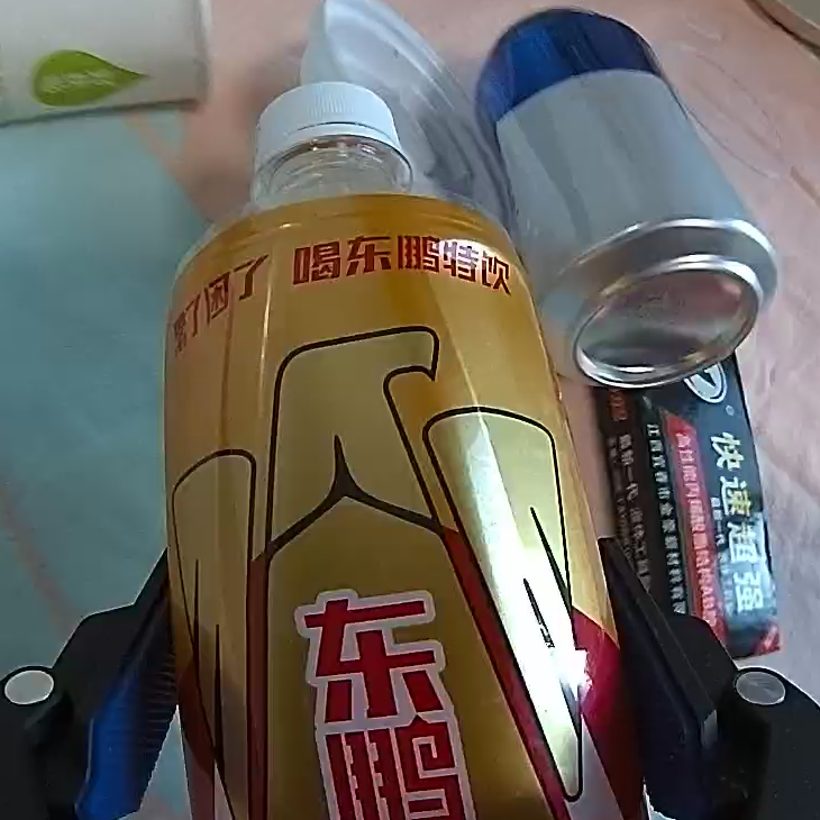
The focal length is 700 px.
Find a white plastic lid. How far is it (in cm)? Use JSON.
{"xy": [325, 109], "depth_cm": 12.5}
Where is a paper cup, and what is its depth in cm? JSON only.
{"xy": [94, 17], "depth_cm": 16.2}
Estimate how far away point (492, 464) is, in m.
0.09
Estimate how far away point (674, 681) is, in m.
0.08
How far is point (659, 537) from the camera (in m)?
0.17
